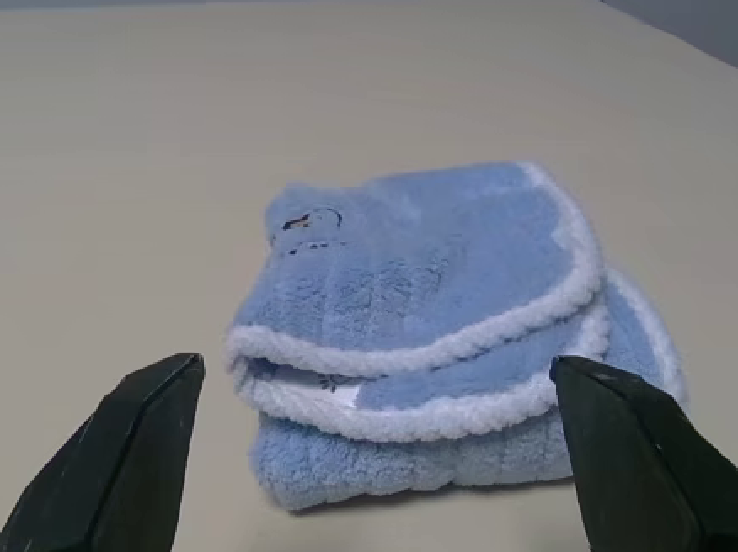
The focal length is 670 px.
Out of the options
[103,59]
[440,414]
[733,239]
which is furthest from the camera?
[103,59]

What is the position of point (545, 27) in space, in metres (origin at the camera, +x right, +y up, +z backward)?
(0.190, 0.270, -0.765)

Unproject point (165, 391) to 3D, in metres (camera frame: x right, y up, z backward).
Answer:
(-0.033, -0.019, -0.104)

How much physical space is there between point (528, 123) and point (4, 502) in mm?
405

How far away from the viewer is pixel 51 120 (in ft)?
1.594

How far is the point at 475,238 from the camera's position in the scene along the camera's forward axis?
22.7cm

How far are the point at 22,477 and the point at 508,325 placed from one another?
14.6 centimetres

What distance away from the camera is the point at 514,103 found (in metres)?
0.523

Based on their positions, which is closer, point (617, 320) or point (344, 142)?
point (617, 320)

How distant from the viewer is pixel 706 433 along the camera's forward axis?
210 mm

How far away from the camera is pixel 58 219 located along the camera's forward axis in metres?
0.339

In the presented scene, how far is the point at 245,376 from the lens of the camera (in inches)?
6.70

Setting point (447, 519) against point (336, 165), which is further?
point (336, 165)

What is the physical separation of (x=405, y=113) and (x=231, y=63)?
0.226 meters

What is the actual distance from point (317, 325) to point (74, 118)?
15.50 inches

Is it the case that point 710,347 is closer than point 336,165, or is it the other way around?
point 710,347

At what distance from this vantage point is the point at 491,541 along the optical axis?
173 millimetres

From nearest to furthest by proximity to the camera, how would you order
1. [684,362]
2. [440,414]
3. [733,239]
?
[440,414] → [684,362] → [733,239]

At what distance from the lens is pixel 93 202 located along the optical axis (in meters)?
0.357

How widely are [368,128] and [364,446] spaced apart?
330 millimetres

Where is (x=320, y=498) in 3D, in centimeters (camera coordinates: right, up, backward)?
(-1.3, -5.9, -17.3)

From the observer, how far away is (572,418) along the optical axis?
4.69 inches

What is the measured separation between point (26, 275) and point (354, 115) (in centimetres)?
27.5
